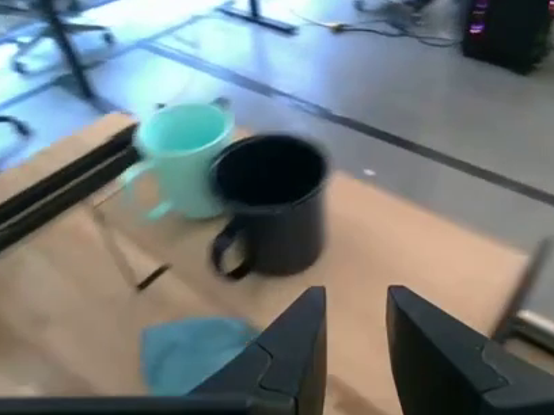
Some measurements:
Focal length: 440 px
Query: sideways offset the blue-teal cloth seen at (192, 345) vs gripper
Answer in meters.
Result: 0.152 left
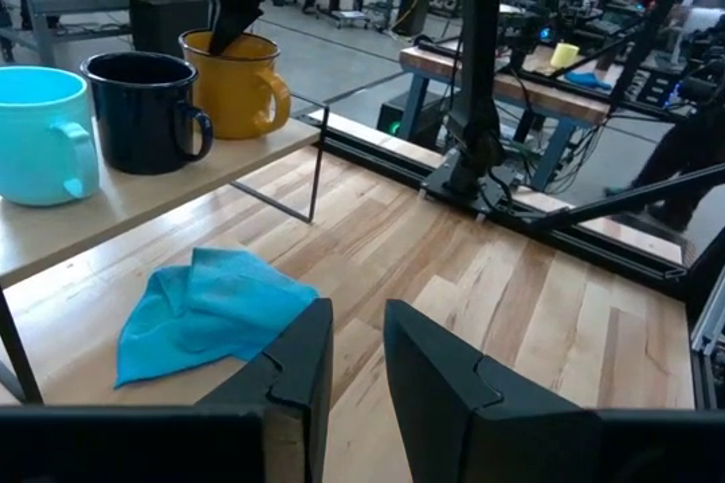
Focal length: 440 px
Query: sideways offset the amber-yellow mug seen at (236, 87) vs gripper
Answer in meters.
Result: 0.105 left
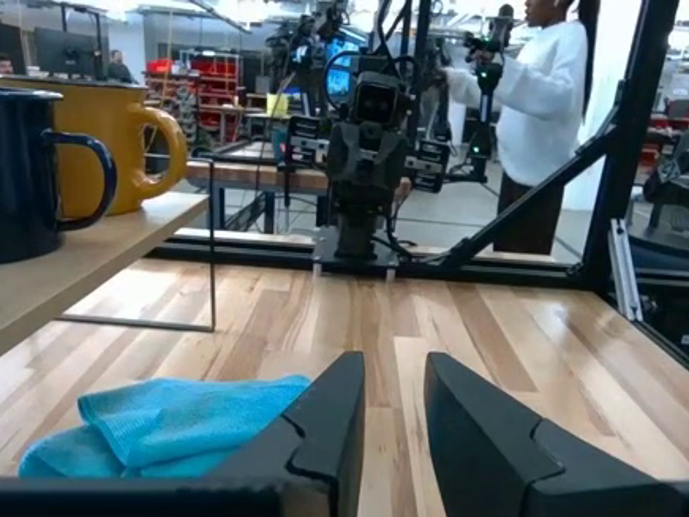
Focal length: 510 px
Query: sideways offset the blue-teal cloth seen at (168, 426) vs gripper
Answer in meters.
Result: 0.129 left
